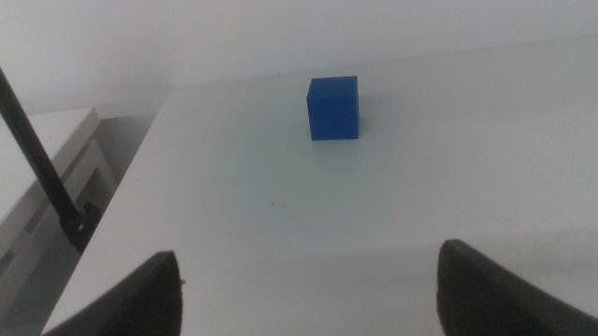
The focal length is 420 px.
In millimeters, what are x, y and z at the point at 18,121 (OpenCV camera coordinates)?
(-261, -43, 396)

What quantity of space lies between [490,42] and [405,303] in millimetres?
451

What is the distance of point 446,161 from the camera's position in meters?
0.384

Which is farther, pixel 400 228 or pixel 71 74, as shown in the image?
pixel 71 74

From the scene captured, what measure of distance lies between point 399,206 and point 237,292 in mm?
144

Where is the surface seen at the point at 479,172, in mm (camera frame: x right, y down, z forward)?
(156, 3, 365)

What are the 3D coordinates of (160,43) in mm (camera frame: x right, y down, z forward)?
(-188, -171, 581)

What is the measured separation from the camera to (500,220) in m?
0.313

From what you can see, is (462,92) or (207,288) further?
(462,92)

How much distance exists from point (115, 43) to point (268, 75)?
0.212 m

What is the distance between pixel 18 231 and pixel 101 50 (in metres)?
0.288

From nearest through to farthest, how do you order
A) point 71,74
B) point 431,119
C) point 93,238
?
point 93,238 → point 431,119 → point 71,74

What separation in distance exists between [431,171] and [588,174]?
12.1 centimetres

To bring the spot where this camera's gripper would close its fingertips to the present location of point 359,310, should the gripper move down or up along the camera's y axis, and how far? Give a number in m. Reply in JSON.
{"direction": "down", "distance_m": 0.058}

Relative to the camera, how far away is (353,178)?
1.249ft

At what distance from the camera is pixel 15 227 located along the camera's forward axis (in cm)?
40.3

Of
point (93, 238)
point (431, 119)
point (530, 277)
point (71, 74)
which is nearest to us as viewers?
point (530, 277)

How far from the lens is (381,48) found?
1.915 feet

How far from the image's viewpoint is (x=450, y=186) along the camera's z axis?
0.355 m

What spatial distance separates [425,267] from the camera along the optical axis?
287 millimetres

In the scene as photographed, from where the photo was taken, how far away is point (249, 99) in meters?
0.555

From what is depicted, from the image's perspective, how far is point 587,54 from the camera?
1.746ft

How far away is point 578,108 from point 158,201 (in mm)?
421

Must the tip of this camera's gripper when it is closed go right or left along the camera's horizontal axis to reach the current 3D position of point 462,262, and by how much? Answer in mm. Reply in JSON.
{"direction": "right", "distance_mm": 35}

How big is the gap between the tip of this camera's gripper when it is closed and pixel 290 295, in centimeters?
17.1

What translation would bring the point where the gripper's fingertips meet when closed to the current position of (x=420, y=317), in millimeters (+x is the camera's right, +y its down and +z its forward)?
(69, 59, 136)
